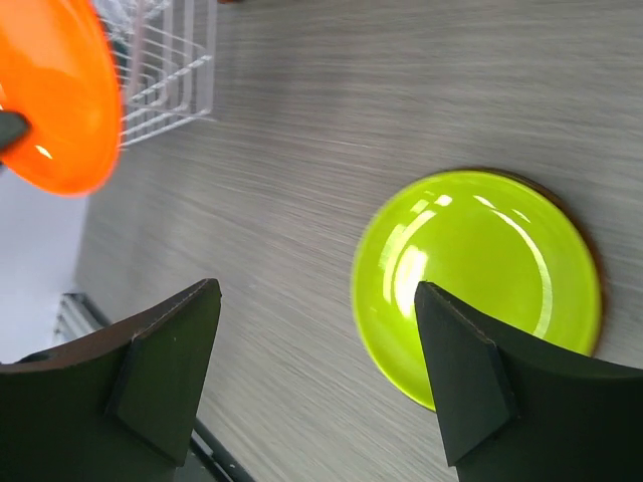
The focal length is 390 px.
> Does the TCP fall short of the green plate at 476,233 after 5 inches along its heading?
nope
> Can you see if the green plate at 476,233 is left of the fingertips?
nope
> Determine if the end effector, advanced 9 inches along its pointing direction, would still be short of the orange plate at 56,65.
nope
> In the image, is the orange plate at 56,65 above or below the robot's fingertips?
above
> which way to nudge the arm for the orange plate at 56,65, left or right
left
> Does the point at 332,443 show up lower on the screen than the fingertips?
yep
